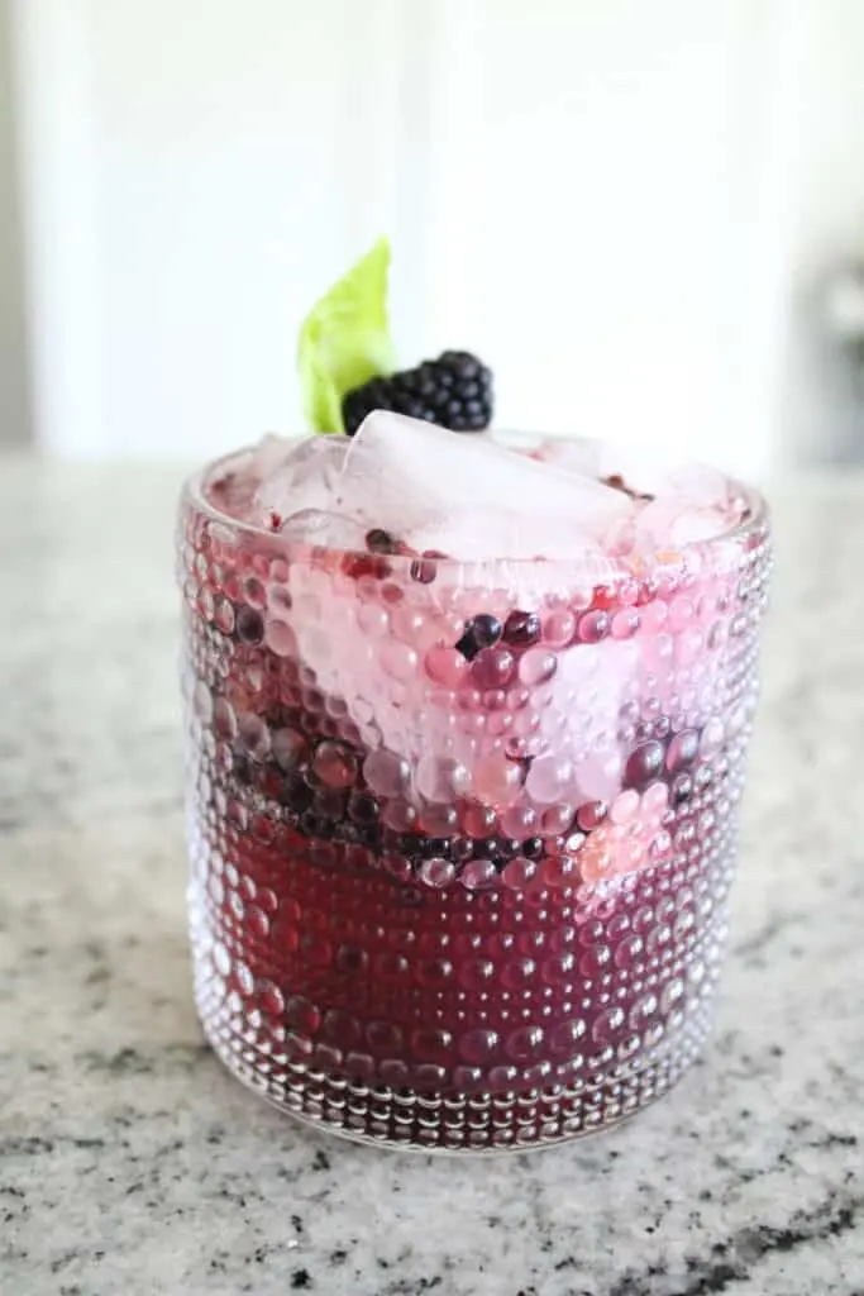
A grasp on the red berry drink seen at column 466, row 777 requires a jaw opening of about 78 millimetres.
In the depth comparison of the blackberry seen at column 429, row 394 and the red berry drink seen at column 466, row 777, the closer one is the red berry drink.
Between the glass rim seen at column 450, row 562 and the green leaf garnish seen at column 345, row 339, the nearer to the camera turns out to be the glass rim.
Based on the photo, the length of the blackberry seen at column 429, row 394 is estimated at 24 millimetres.
